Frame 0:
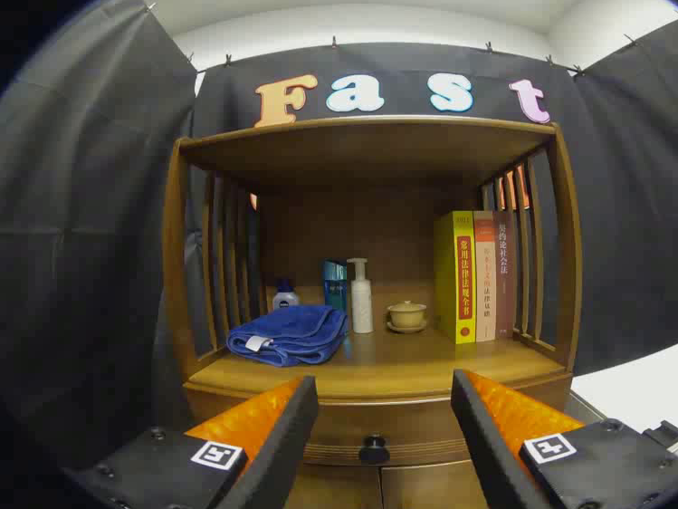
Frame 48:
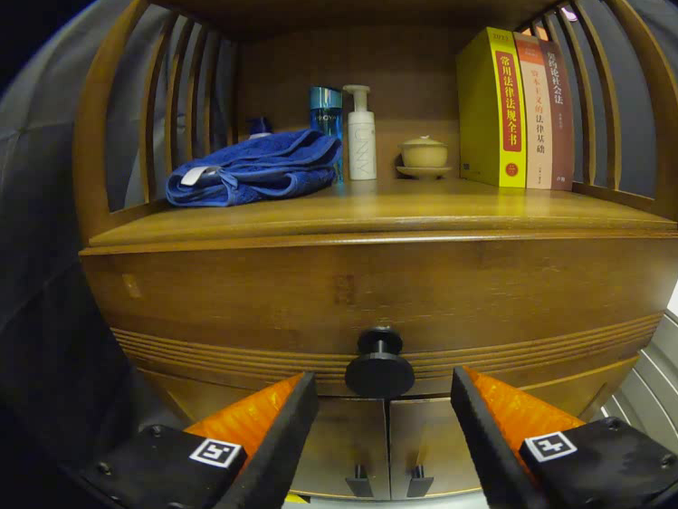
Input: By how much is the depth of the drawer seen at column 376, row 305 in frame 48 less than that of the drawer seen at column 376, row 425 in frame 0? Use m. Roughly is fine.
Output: 0.14 meters.
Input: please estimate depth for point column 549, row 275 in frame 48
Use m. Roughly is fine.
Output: About 0.15 meters.
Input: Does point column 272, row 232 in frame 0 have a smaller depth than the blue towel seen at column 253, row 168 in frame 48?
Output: No.
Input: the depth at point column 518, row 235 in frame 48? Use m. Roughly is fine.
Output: About 0.15 meters.
